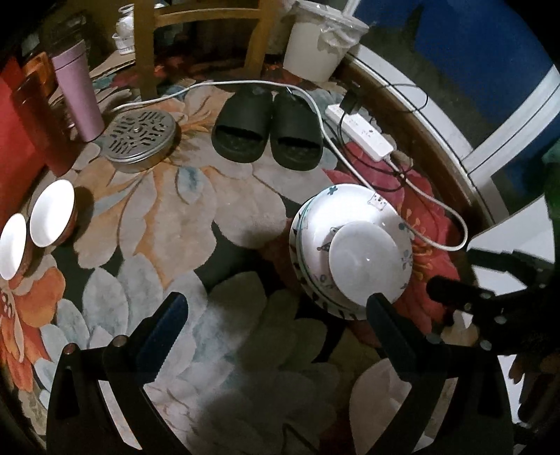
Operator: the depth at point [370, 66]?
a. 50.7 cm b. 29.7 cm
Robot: a
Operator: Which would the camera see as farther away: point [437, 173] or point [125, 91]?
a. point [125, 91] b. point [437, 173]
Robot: b
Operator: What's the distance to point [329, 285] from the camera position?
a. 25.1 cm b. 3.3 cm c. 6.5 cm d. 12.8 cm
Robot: a
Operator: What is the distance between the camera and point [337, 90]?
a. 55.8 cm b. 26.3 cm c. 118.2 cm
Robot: a
